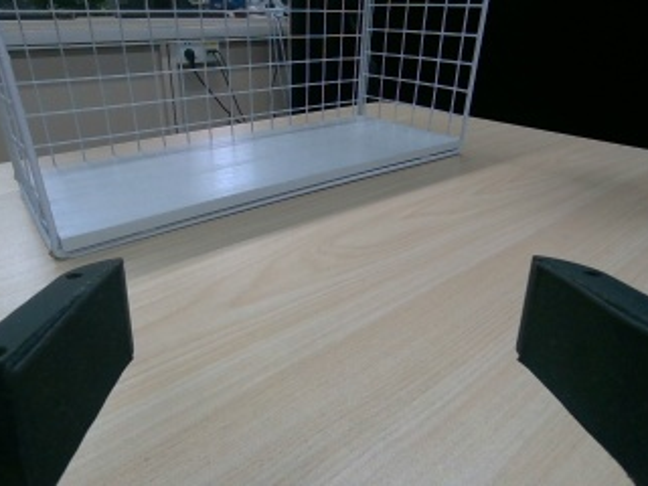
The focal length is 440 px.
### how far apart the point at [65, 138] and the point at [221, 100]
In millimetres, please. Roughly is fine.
About 602 millimeters.

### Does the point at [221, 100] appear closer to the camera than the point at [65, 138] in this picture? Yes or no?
No

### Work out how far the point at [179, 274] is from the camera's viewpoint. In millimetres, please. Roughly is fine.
Roughly 248 millimeters from the viewpoint.

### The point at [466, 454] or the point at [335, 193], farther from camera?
The point at [335, 193] is further.

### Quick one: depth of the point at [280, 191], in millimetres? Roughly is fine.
About 343 millimeters.

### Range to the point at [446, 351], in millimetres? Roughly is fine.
Roughly 202 millimeters from the viewpoint.

